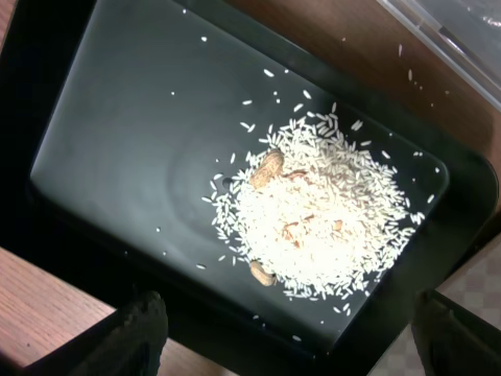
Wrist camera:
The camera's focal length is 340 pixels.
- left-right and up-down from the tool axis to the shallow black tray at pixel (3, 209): left 0.185 m / down 0.037 m
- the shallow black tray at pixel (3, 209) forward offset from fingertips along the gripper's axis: 0.120 m
